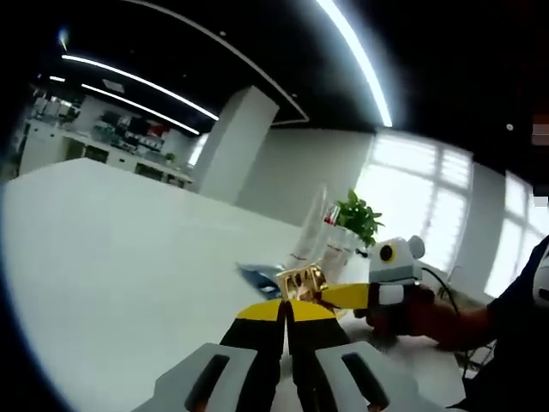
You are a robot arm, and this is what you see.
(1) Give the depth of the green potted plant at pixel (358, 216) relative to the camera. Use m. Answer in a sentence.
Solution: Seen from the camera, the green potted plant at pixel (358, 216) lies at a depth of 0.991 meters.
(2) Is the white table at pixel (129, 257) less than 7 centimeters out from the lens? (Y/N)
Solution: N
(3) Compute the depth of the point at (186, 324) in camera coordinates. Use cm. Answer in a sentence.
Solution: Along the camera's viewing axis, the point at (186, 324) is 11.1 centimeters out.
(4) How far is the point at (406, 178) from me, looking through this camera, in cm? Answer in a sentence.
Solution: Looking through the camera, the point at (406, 178) is about 206.4 centimeters away.
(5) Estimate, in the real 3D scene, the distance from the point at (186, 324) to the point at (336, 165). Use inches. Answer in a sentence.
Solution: Taking depth into account, the point at (186, 324) and the point at (336, 165) are 116.9 inches apart.
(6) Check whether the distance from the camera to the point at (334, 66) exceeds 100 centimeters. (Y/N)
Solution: Y
